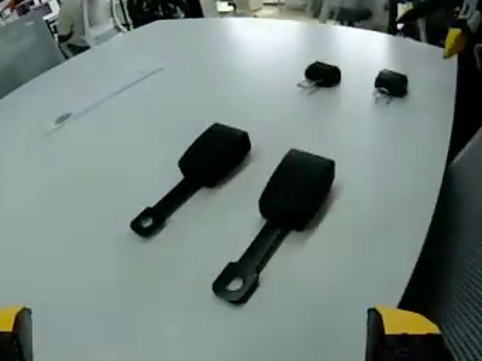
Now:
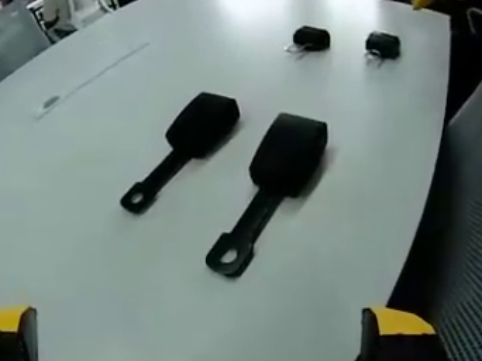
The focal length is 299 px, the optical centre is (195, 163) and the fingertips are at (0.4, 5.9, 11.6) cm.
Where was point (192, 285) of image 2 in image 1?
[196, 310]
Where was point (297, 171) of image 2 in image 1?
[304, 206]
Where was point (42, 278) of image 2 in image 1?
[43, 290]
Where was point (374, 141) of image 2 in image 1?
[379, 179]
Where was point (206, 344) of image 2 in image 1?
out of view
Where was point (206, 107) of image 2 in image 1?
[218, 138]
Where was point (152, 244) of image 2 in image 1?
[159, 268]
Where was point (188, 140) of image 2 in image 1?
[199, 169]
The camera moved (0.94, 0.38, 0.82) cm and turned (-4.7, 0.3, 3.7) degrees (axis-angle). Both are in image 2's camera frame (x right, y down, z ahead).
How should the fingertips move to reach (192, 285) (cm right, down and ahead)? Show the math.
Match in image 1: (196, 310)
Lens distortion: too large to triangulate
Depth ≈ 21.0 cm
Right of the camera ≈ -0.3 cm
Down from the camera ≈ 9.1 cm
From the fingertips = (right, down, depth) - fingertips = (-0.3, 9.1, 21.0) - (0.4, 5.9, 11.6) = (-0.7, 3.2, 9.4) cm
Between the fingers? no
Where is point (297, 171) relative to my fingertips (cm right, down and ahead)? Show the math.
Match in image 1: (304, 206)
Lens distortion: small
Without the rotation = (304, 206) rotated by (4.7, -0.3, -3.7) degrees = (303, 174)
Parallax in x = 303 - 297 = 6 px, too small to triangulate
Depth ≈ 23.0 cm
Right of the camera ≈ 8.2 cm
Down from the camera ≈ 0.6 cm
From the fingertips = (right, down, depth) - fingertips = (8.2, 0.6, 23.0) - (0.4, 5.9, 11.6) = (7.8, -5.3, 11.4) cm
Between the fingers? no
